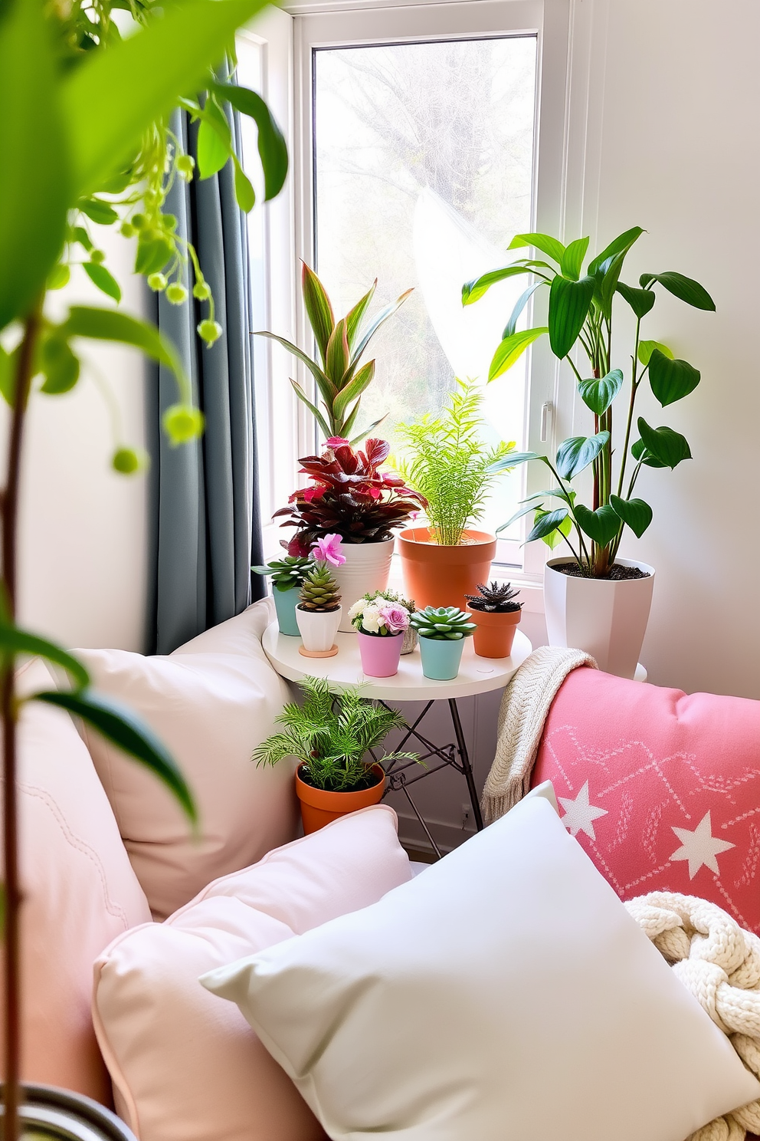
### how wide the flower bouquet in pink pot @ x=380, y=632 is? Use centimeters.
8 centimeters

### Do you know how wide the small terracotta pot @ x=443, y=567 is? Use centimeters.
17 centimeters

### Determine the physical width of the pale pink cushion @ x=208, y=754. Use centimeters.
43 centimeters

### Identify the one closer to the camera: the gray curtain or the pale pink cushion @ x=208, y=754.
The pale pink cushion

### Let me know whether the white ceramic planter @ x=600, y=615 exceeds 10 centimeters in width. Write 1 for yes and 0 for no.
1

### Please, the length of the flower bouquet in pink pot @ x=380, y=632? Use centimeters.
15 centimeters

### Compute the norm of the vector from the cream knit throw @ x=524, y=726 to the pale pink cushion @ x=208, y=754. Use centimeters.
52 centimeters

